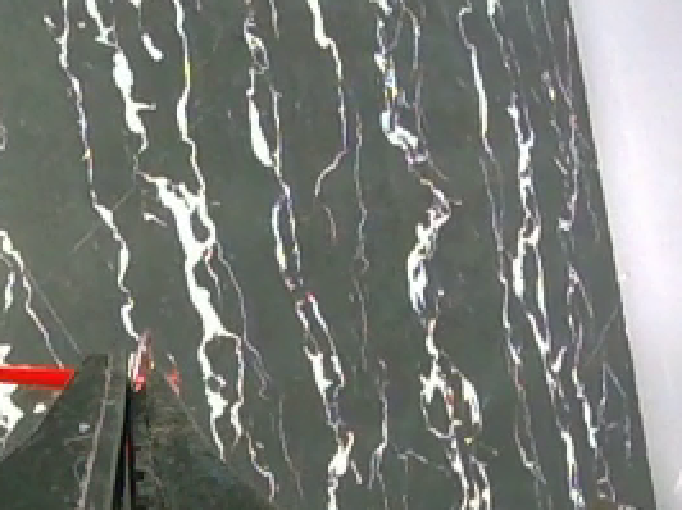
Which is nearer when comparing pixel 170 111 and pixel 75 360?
pixel 75 360

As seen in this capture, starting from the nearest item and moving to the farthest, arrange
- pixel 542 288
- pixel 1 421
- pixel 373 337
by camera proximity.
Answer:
pixel 1 421 → pixel 373 337 → pixel 542 288

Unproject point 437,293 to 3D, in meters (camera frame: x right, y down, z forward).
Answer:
(0.045, 0.019, 0.511)

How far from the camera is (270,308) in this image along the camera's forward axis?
40.3 centimetres

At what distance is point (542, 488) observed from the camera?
582mm

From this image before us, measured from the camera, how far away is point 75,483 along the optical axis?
0.093 metres

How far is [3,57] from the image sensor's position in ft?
1.000

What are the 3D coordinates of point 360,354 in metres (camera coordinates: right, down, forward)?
(0.007, 0.044, 0.452)

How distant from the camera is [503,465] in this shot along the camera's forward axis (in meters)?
0.548

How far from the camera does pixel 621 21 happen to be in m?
0.717

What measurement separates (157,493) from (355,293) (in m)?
0.362

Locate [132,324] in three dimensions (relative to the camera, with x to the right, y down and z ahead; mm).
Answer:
(-72, 24, 340)

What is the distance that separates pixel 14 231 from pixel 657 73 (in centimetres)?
52.4

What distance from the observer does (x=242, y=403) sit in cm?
38.3

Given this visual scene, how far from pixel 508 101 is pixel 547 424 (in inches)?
7.22

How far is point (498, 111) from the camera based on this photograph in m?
0.589

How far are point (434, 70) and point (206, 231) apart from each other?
0.202 meters

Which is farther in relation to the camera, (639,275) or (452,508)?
(639,275)

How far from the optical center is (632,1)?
0.713 metres

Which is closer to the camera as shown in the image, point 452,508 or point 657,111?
point 452,508

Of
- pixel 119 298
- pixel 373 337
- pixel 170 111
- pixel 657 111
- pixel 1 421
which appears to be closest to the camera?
pixel 1 421

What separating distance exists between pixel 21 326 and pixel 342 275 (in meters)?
0.177

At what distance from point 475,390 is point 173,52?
9.93 inches
